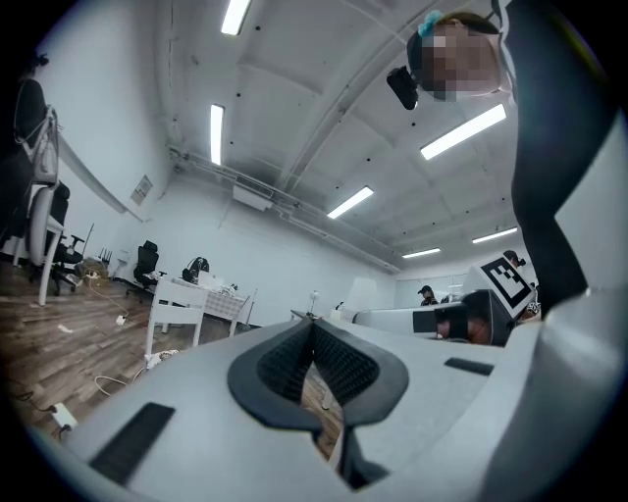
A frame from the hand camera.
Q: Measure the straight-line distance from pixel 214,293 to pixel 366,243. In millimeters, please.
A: About 4932 mm apart.
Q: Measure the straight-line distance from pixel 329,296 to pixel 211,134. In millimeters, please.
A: About 4617 mm apart.
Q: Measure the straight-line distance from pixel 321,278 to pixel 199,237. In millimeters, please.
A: About 3396 mm apart.
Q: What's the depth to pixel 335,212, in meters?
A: Depth: 3.113 m.
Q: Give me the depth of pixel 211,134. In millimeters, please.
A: 1639 mm or so.
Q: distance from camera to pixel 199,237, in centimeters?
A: Depth: 295.6 cm.
